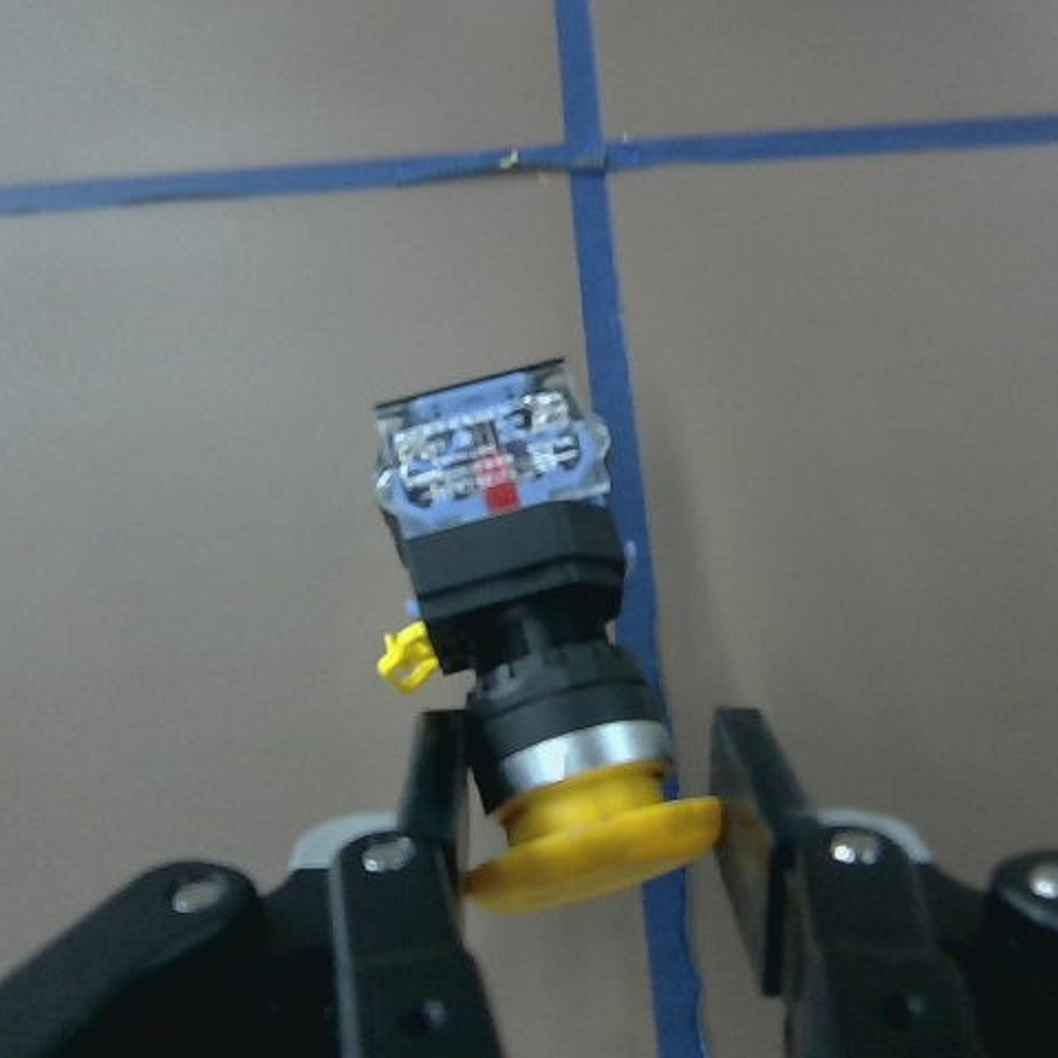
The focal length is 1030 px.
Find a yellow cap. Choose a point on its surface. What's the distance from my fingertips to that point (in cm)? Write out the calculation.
Where the fingertips would meet: pixel (592, 775), depth ≈ 15.9 cm
Yellow cap: pixel (591, 836), depth ≈ 13.3 cm
Ahead = object depth − fingertip depth = 13.3 − 15.9 = -2.6 cm
Right of the fingertips ≈ -0.2 cm
Down from the fingertips ≈ 0.1 cm
Total distance = √(ahead² + right² + down²) = √((-2.6)² + (-0.2)² + 0.1²) = 2.6 cm
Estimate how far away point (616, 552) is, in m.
0.15
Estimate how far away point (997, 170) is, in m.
0.24
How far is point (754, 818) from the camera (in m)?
0.13
